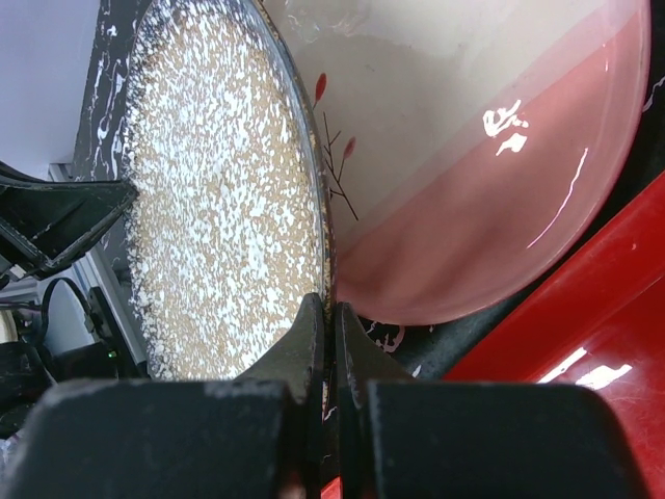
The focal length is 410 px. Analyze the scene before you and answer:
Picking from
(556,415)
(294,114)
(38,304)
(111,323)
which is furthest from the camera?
(38,304)

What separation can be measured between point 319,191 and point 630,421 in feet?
0.474

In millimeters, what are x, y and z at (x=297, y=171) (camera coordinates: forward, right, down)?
(149, -14, -30)

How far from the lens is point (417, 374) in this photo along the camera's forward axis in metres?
0.215

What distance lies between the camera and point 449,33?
0.547 ft

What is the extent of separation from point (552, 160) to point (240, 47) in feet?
0.428

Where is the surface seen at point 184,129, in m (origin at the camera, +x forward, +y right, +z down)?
(0.235, -0.088, -0.072)

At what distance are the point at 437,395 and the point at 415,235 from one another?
0.159m

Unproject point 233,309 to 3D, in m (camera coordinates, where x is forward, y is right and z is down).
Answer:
(0.207, -0.052, 0.028)

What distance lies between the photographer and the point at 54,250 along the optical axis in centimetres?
30.4

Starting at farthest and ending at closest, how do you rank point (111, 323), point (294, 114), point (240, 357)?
point (111, 323)
point (240, 357)
point (294, 114)

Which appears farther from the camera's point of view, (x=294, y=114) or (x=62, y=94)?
(x=62, y=94)

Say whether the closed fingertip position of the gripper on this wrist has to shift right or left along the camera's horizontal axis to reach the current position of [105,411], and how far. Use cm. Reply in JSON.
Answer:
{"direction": "left", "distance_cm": 1.7}

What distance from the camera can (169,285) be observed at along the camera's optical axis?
26.9cm

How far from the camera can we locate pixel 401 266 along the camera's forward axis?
7.69 inches

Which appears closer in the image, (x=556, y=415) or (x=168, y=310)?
(x=556, y=415)

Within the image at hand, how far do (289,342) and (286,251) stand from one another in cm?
7.1

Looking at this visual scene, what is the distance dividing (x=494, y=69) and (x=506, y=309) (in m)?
0.100

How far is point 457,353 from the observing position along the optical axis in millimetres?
198

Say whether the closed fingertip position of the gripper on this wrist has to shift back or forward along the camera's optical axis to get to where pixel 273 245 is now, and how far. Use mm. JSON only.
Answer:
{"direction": "forward", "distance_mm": 23}

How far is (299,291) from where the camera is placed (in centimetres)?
16.0

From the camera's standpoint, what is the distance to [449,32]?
0.167 meters

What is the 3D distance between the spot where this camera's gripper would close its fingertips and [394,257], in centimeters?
6.0

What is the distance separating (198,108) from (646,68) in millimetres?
194

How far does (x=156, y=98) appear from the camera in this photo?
0.256 meters

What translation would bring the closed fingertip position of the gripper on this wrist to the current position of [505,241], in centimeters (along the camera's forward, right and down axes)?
(1.3, 6.9, -2.4)

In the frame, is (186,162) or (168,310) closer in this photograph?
(186,162)
